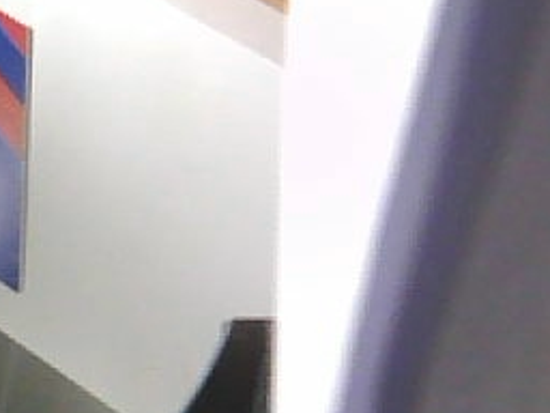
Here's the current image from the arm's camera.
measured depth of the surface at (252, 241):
1.43 meters.
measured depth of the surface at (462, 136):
0.15 meters.
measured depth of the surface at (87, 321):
1.75 meters.
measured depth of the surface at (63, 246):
1.67 meters.
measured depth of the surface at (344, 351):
0.11 meters.
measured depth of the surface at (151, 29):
1.31 meters.
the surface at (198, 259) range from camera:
1.51 meters.
